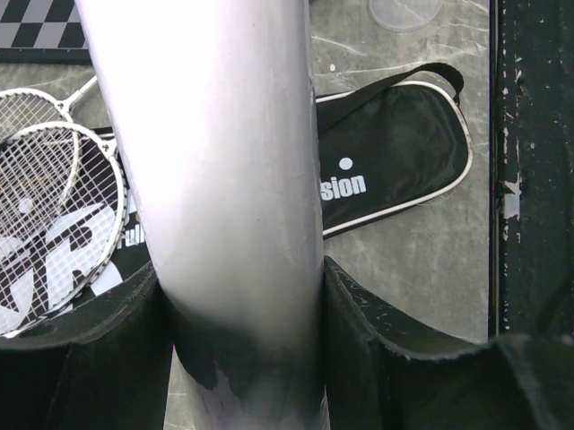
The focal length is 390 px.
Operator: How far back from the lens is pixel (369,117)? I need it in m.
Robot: 0.324 m
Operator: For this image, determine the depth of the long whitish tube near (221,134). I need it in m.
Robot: 0.084 m
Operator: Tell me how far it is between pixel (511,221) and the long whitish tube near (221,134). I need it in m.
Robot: 0.279 m
